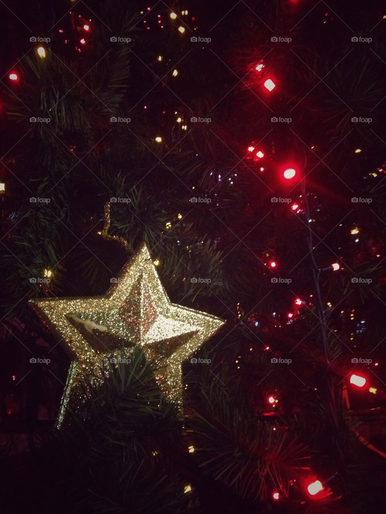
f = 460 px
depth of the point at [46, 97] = 303 millimeters
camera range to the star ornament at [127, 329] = 322 millimeters
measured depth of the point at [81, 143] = 347 millimeters
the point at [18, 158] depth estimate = 330 millimeters
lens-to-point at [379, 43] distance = 311 millimeters
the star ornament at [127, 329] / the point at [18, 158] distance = 145 millimeters
